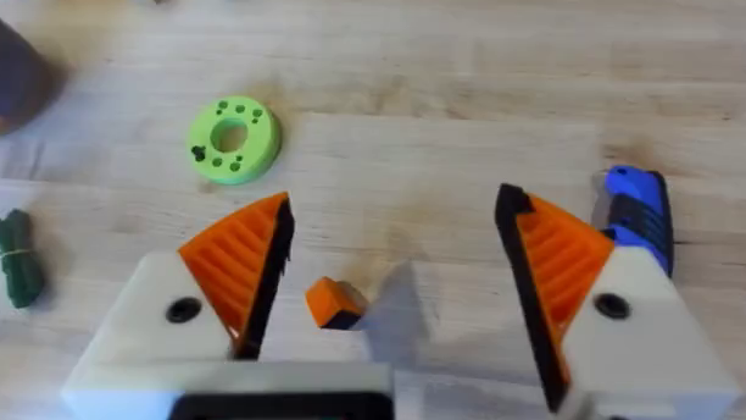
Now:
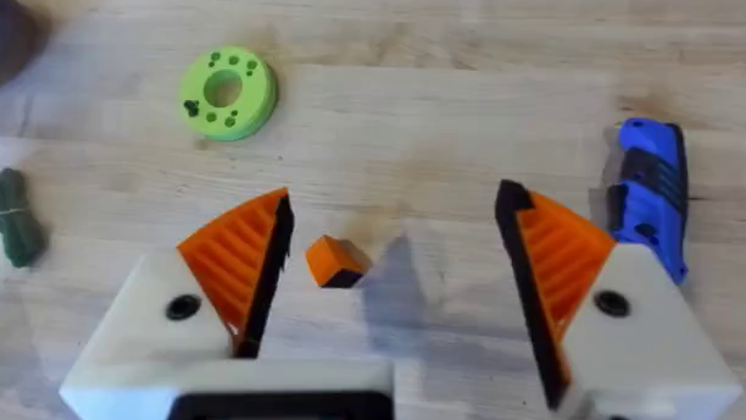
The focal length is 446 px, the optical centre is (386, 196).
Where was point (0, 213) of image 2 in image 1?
[5, 253]
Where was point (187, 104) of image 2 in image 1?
[194, 149]
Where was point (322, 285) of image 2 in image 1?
[321, 325]
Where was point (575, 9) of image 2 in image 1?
[561, 64]
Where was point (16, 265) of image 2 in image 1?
[16, 306]
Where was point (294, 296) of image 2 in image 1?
[294, 336]
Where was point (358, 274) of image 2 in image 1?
[357, 315]
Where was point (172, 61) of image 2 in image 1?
[181, 109]
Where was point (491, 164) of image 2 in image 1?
[484, 208]
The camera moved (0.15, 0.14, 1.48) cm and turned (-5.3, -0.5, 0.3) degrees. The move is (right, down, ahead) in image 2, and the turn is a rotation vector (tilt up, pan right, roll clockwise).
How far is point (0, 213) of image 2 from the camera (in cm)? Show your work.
Match in image 1: (5, 253)
Lens distortion: small
Corrected for the turn = (5, 253) rotated by (5.3, 0.5, -0.3) degrees = (15, 213)
Parallax in x = 15 - 0 = 15 px
Pixels from centre = 15 - 386 = -371 px
Depth = (focal length · move right - pixels from centre · move ahead) / parallax = (446 · 0.15 - (-371) · 1.48) / 15 = (66.9 - (-549.08)) / 15 = 615.98 / 15 = 41.1 cm
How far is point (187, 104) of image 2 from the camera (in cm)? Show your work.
Match in image 1: (194, 149)
Lens distortion: small
Corrected for the turn = (194, 149) rotated by (5.3, 0.5, -0.3) degrees = (196, 108)
Parallax in x = 196 - 187 = 9 px, too small to triangulate
Estimated depth ≈ 40.5 cm
